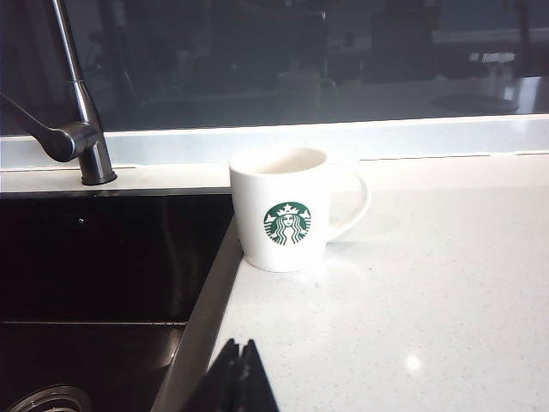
- Tell me the distance from the camera to the point at x=377, y=216. Answer in centimetres. Tell me briefly.
- Around 41.5 centimeters.
- Tell me the distance from the camera to the point at x=278, y=274. Answer in centimetres. Tell me briefly.
- Around 32.6 centimeters.
- Tell me the distance from the camera to the point at x=364, y=344. Answer in centimetres. Tell me briefly.
- Around 24.6 centimeters.
- Tell me the distance from the camera to the point at x=425, y=190. Answer in centimetres. Tell me briefly.
- Around 47.1 centimeters.
- Tell me the distance from the camera to the point at x=416, y=274. Answer in centimetres. Tell me briefly.
- Around 31.5 centimeters.
